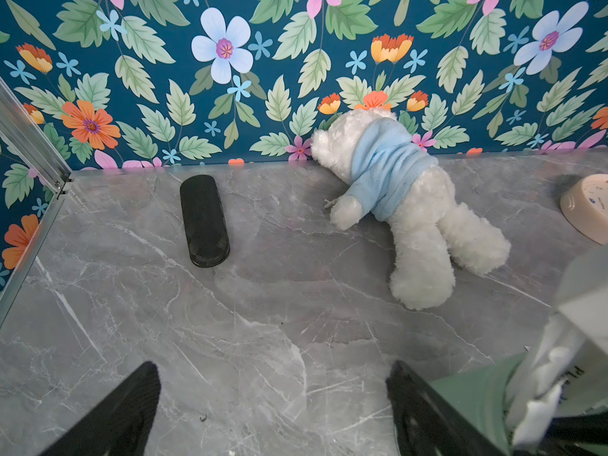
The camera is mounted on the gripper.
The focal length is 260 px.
Estimate the distance that separates the black oblong case @ (205, 221) and the surface at (162, 428). Answer in cm. Tell me briefly. Answer: About 23.8 centimetres apart.
The surface at (16, 372) — depth (cm)? Answer in a sentence. Answer: I'd say 26.6 centimetres.
At what distance from the camera does the white plush bear @ (402, 200) appear (cm)? Tell me briefly. Answer: 35.6 centimetres or so.
Need depth of the surface at (400, 220) from the camera. Answer in cm. Tell me briefly. Answer: 36.1 centimetres, roughly.
